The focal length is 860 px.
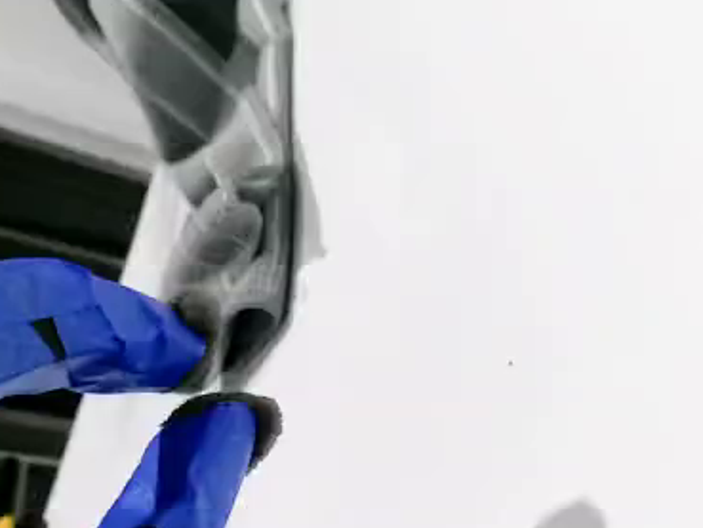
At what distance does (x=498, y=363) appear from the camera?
18.7cm

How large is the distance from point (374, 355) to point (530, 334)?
0.075m

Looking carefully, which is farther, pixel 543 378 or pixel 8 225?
pixel 8 225

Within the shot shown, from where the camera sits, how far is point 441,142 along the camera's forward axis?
0.245 meters

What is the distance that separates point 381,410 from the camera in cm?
23.2

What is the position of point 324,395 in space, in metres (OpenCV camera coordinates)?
(-0.009, 0.042, 0.273)

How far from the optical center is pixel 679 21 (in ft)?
0.541

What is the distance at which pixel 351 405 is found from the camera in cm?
25.2

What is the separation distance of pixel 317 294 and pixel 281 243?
41 millimetres

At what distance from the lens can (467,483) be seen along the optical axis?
0.185 m

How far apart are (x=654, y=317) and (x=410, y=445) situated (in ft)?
0.270

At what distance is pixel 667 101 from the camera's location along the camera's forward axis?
16.1 cm

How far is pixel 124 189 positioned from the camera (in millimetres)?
2035

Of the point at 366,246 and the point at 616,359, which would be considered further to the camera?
the point at 366,246

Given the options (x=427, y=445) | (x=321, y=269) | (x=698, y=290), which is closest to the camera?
(x=698, y=290)

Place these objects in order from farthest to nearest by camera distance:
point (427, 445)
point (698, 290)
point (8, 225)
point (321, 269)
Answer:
point (8, 225) > point (321, 269) > point (427, 445) > point (698, 290)

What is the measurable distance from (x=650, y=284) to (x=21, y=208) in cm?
190.9

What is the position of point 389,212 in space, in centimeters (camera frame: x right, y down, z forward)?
(1.2, -1.6, 26.5)

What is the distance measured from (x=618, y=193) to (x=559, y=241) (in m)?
0.017

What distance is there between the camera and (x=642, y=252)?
15.5 centimetres

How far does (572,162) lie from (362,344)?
9.7 cm

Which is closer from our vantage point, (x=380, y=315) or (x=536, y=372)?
(x=536, y=372)

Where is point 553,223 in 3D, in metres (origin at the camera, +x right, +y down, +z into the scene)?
(0.042, -0.008, 0.183)
